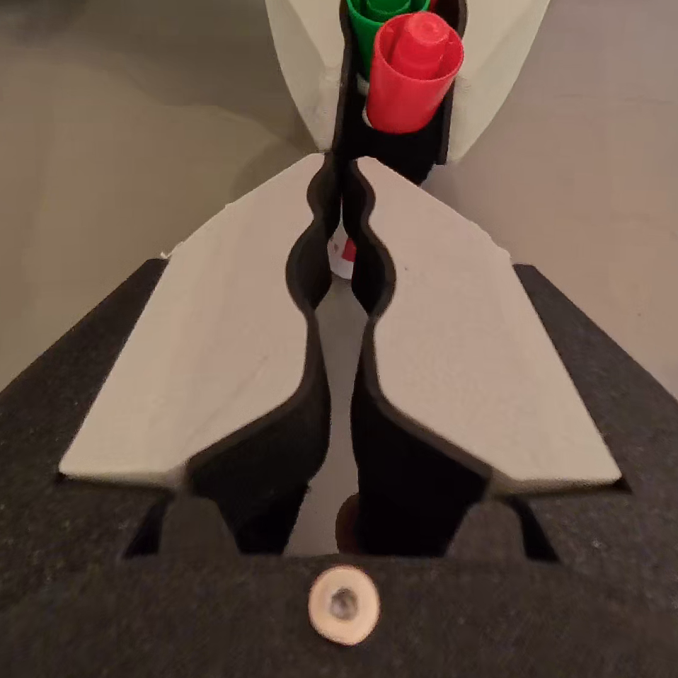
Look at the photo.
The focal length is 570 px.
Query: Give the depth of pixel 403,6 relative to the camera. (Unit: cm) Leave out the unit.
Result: 11.1
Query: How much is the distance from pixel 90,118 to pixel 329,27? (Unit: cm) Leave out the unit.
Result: 18.4
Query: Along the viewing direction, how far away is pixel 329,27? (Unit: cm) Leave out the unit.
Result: 11.6
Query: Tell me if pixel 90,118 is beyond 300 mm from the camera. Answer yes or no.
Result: No
